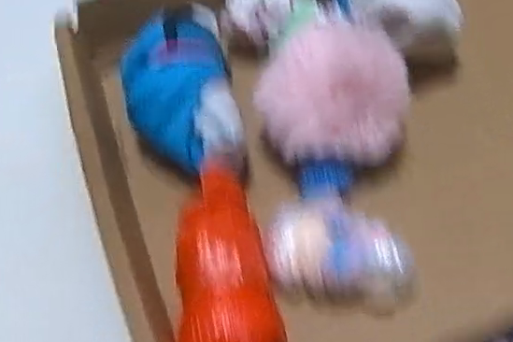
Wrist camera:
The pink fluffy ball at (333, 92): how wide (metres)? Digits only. 0.066
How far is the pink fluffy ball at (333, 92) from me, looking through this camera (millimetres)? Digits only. 284
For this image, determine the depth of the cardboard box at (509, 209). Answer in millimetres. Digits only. 301
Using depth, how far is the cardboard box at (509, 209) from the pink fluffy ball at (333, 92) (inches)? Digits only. 3.8
